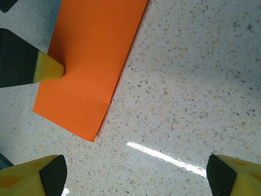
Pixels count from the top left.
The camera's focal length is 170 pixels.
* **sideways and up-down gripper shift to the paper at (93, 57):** 5.0 cm to the left, 2.5 cm up
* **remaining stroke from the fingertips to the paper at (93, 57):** 13.9 cm
